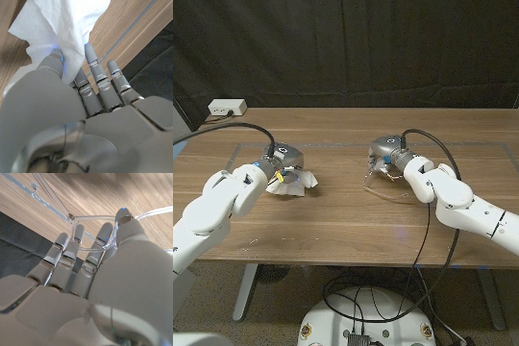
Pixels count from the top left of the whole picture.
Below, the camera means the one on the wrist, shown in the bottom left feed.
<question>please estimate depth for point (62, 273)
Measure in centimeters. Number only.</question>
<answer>11.6</answer>
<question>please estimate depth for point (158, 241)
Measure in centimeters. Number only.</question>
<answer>21.8</answer>
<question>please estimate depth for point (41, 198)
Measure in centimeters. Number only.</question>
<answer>24.0</answer>
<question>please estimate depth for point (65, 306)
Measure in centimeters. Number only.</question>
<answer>6.1</answer>
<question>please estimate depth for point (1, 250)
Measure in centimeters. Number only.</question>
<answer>43.2</answer>
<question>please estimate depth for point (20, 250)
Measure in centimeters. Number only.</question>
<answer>46.3</answer>
